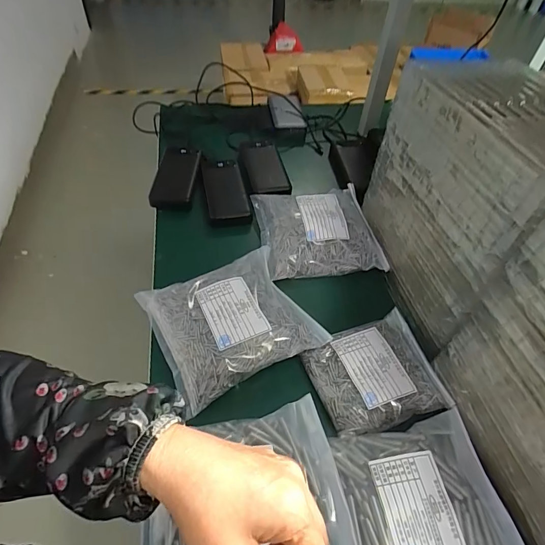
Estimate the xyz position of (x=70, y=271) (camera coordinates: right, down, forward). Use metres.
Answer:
(-0.858, -0.005, 1.641)

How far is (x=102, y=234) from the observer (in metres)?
1.65

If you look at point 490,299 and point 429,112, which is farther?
point 429,112

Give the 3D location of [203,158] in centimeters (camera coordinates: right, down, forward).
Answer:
(-13.7, -22.6, 76.4)

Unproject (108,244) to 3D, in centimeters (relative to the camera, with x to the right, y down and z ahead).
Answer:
(-70.9, -12.0, 167.1)

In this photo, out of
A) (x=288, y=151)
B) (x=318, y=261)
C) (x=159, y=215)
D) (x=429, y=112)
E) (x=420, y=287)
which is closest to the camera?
(x=429, y=112)

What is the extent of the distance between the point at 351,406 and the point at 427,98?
382mm

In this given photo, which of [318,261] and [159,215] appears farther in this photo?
[159,215]

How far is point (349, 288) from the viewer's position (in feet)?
2.07

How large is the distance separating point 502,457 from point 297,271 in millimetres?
343

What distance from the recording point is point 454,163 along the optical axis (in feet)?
1.41

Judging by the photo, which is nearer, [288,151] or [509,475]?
[509,475]

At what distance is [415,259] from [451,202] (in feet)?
0.37

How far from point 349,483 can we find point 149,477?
0.877ft

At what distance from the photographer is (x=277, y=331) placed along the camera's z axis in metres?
0.49

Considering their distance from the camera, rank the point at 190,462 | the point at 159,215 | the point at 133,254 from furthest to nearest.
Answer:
1. the point at 133,254
2. the point at 159,215
3. the point at 190,462

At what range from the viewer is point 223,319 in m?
0.50

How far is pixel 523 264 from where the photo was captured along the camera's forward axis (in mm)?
343

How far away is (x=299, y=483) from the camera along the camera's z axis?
0.22 metres

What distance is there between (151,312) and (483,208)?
16.26 inches

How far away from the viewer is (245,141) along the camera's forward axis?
828 millimetres

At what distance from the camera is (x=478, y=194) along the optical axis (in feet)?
1.30

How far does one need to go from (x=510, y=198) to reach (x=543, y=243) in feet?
0.19
